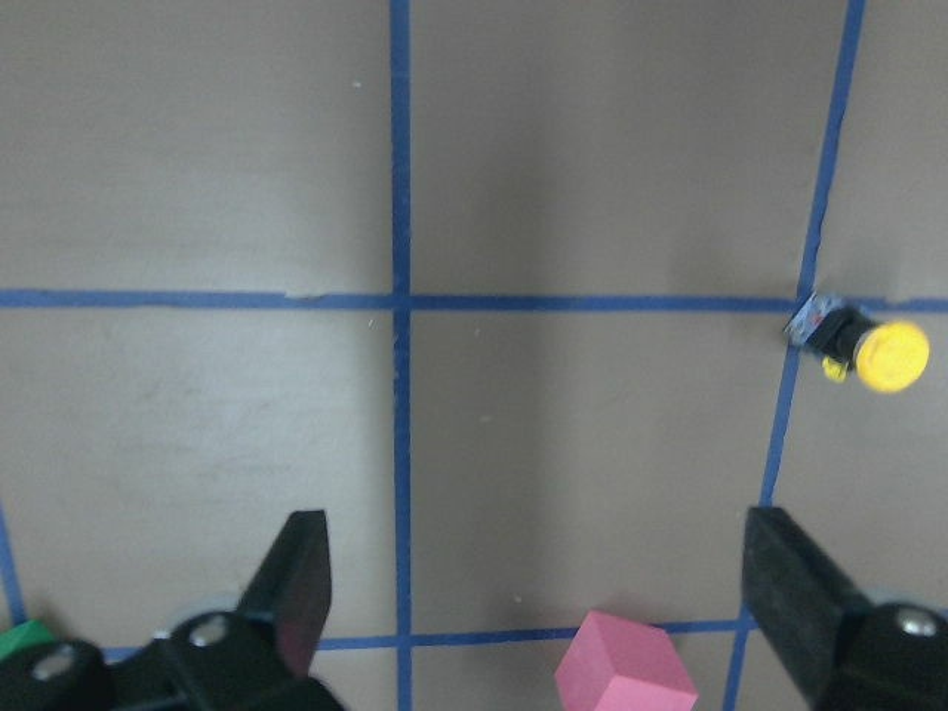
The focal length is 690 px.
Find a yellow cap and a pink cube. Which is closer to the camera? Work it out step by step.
Yellow cap: at (893, 348), depth ≈ 35.0 cm
Pink cube: at (619, 665), depth ≈ 42.9 cm
Comparison: 35.0 < 42.9
Answer: yellow cap
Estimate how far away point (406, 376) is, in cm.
40.6
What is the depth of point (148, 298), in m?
0.376
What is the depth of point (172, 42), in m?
0.338
